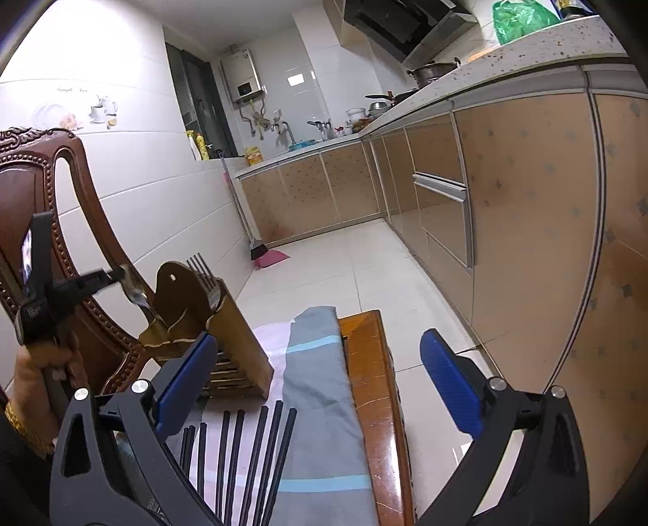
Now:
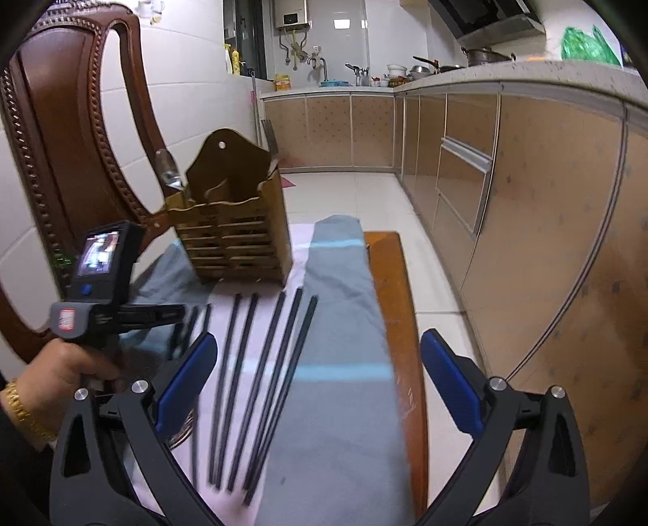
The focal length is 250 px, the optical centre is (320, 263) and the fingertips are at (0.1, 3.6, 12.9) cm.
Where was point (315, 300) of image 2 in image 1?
[293, 412]
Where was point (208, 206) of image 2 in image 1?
[173, 344]
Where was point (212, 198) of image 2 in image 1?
[175, 335]
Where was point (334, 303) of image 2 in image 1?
[311, 413]
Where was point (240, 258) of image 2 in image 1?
[218, 381]
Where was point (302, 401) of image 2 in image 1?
[286, 511]
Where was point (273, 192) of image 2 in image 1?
[225, 322]
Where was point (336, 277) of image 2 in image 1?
[312, 385]
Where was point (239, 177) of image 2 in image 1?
[196, 306]
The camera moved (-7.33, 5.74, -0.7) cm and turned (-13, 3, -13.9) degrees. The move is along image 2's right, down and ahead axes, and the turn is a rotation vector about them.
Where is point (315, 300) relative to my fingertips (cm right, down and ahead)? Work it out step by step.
Same point in image 1: (293, 412)
Lens distortion: too large to triangulate
Estimated depth ~ 29.0 cm
Right of the camera ~ -0.7 cm
Down from the camera ~ 4.4 cm
Offset = (right, down, depth) - fingertips = (-0.7, 4.4, 29.0) - (0.1, 3.6, 12.9) = (-0.8, 0.8, 16.1) cm
Is that point where the fingertips would close? no
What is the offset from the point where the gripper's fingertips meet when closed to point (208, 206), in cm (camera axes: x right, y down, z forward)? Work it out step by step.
Same point in image 1: (173, 344)
Lens distortion: too large to triangulate
Estimated depth ~ 25.7 cm
Right of the camera ~ -12.6 cm
Down from the camera ~ -6.4 cm
Offset = (right, down, depth) - fingertips = (-12.6, -6.4, 25.7) - (0.1, 3.6, 12.9) = (-12.7, -10.0, 12.8) cm
Is that point where the fingertips would close? no
